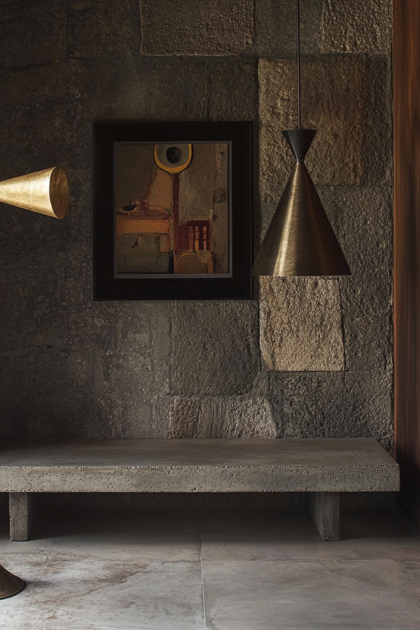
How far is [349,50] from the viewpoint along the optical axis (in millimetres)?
3252

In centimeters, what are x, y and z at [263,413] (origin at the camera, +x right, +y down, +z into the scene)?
(23, 43, 334)

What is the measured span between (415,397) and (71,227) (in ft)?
5.23

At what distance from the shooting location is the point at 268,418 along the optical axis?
11.0ft

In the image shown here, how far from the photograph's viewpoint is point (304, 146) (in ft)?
9.37

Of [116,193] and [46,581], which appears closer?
[46,581]

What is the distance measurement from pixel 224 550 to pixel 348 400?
0.86m

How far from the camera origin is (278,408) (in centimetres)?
334

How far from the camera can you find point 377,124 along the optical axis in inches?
129

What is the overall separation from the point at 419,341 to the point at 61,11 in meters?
2.03

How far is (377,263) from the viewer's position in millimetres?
3326

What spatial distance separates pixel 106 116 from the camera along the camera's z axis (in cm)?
324

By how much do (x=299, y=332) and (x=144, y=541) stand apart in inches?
42.3

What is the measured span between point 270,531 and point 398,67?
200 cm

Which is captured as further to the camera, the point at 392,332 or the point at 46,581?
the point at 392,332

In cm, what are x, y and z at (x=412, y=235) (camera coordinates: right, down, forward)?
(81, -32, 308)

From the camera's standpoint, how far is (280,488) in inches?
114

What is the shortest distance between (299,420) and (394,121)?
53.4 inches

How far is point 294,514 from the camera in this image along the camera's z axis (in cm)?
334

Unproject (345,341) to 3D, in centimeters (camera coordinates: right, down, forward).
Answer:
(59, 11, 333)
